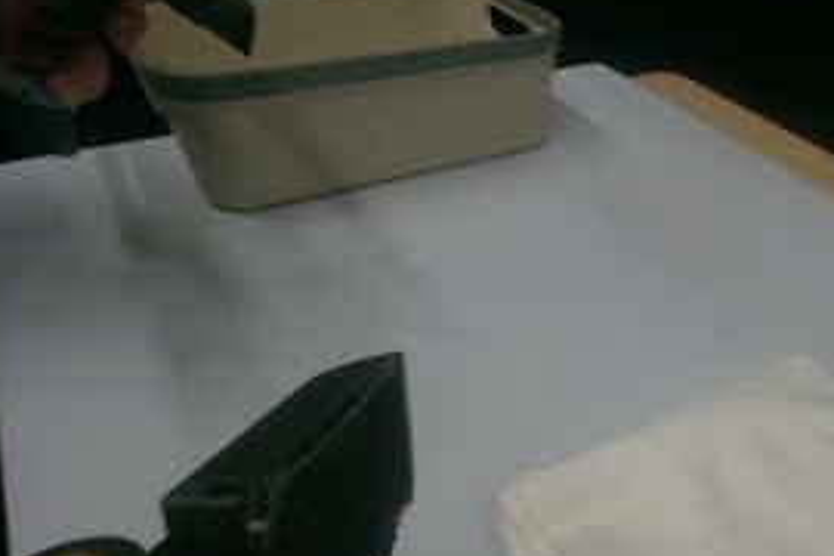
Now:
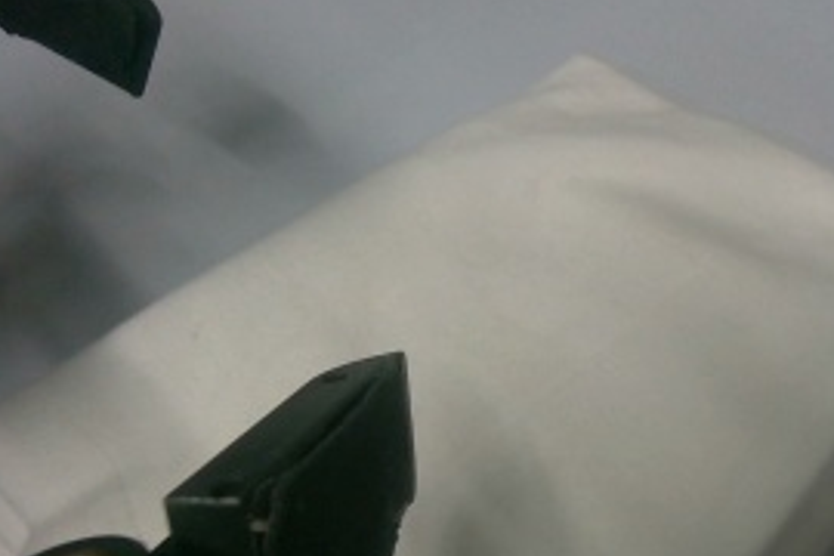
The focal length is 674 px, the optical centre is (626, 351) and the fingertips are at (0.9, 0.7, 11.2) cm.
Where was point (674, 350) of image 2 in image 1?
out of view
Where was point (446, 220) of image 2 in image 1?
[750, 435]
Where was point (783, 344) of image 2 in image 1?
out of view
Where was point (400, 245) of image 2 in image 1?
[728, 443]
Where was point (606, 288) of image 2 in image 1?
out of view
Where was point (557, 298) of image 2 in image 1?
[813, 487]
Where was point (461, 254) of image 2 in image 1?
[760, 454]
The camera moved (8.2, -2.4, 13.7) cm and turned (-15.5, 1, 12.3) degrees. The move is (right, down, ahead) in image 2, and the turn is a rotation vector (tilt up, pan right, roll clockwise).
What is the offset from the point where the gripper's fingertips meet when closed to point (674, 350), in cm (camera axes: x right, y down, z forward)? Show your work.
In image 1: out of view, so can't triangulate
Depth by eye ≈ 11.3 cm
Right of the camera = (x - centre x) * depth / focal length = (674 - 626) * 11.3 / 674 = 0.8 cm
Down from the camera = (y - centre y) * depth / focal length = (350 - 351) * 11.3 / 674 = 0.0 cm
From the fingertips = (right, down, depth) - fingertips = (0.8, 0.0, 11.3) - (0.9, 0.7, 11.2) = (-0.1, -0.7, 0.1) cm
Would the fingertips close on that exact spot? yes
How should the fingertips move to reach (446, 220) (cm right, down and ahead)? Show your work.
In image 1: (750, 435)
Lens distortion: small
Without the rotation = (750, 435) rotated by (15.5, -1, -12.3) degrees = (734, 226)
Parallax in x = 734 - 446 = 288 px
Pixels from centre = 734 - 626 = 108 px
Depth = (focal length * move right - pixels from centre * move ahead) / parallax = (674 * 8.2 - 108 * 13.7) / 288 = (5526.8 - 1479.6) / 288 = 4047.2 / 288 = 14.1 cm
Right of the camera = (x - centre x) * depth / focal length = (446 - 626) * 14.1 / 674 = -3.8 cm
Down from the camera = (y - centre y) * depth / focal length = (220 - 351) * 14.1 / 674 = -2.7 cm
From the fingertips = (right, down, depth) - fingertips = (-3.8, -2.7, 14.1) - (0.9, 0.7, 11.2) = (-4.7, -3.4, 2.9) cm
Would the fingertips close on that exact spot? no
